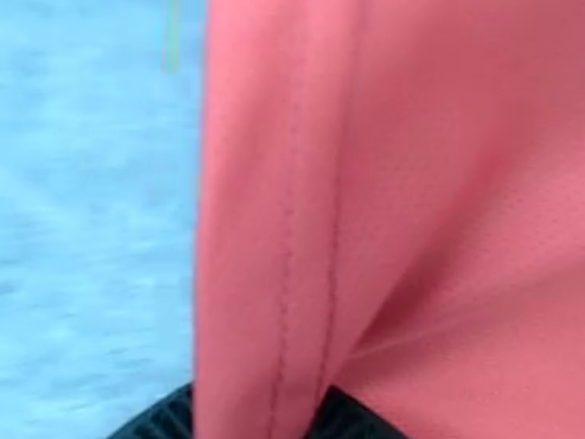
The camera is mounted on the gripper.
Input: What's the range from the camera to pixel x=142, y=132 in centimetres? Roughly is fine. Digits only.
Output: 11
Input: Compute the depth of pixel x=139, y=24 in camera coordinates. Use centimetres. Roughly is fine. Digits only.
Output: 10
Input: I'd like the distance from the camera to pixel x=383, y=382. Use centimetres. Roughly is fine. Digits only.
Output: 13
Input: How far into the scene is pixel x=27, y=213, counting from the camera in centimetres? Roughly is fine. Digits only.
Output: 12
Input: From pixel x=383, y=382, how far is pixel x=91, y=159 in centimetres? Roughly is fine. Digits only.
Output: 6
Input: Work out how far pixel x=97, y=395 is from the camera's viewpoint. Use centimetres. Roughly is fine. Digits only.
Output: 14
